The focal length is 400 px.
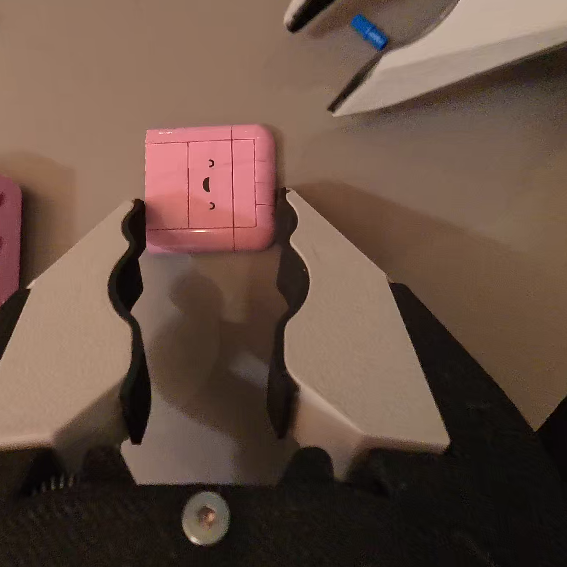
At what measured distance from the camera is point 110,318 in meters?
0.080

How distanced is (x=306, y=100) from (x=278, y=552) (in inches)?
5.67

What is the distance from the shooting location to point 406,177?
0.514 ft

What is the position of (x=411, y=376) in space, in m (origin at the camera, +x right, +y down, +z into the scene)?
(0.022, 0.016, 0.080)

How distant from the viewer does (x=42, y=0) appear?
14.1 cm

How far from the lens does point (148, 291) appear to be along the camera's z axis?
0.148 m

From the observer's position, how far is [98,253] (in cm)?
9.7

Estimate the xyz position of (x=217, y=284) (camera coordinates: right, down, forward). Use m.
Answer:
(-0.026, 0.000, 0.151)

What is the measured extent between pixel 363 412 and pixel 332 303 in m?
0.027

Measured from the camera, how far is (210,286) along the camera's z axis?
150 millimetres

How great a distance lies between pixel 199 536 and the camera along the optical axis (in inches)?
2.04

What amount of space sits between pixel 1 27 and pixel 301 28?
124 mm

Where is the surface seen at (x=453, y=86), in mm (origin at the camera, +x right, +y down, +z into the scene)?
(62, -75, 158)

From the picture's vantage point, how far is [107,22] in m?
0.144

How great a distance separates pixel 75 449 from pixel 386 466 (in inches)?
1.87

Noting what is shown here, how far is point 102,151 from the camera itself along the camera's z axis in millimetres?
145
